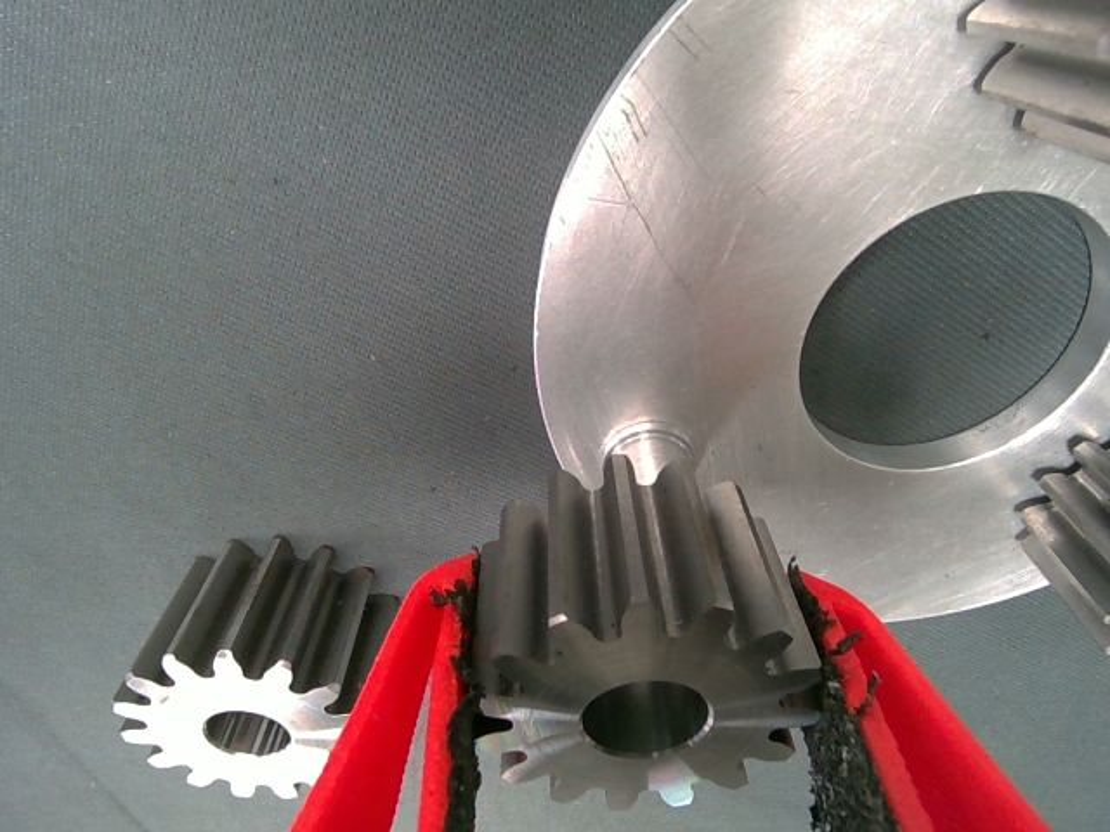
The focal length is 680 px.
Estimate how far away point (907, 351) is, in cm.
11.9
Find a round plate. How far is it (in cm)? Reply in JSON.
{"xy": [769, 134], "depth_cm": 9.3}
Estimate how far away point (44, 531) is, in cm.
14.3
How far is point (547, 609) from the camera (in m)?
0.080
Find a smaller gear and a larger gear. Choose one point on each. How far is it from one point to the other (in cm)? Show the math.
Smaller gear: at (245, 680), depth ≈ 12.3 cm
Larger gear: at (646, 654), depth ≈ 7.5 cm
Gap across the image ≈ 7.1 cm
Depth gap = 12.3 − 7.5 = 4.8 cm
Straight-line distance = √(gap across the image² + depth gap²) = √(7.1² + 4.8²) = 8.6 cm
